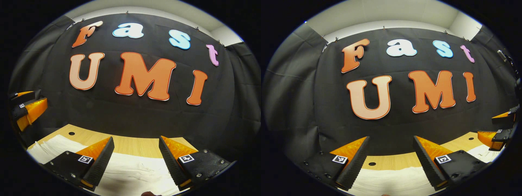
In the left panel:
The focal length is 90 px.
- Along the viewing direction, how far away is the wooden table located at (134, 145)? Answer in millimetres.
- 526 millimetres.
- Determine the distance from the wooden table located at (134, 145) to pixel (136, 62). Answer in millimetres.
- Looks like 625 millimetres.
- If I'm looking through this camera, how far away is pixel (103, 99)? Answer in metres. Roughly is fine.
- I'd say 0.56 metres.
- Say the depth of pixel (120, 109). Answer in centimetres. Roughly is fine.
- It's about 57 centimetres away.
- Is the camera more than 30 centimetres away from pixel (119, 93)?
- yep
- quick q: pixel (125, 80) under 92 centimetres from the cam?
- yep
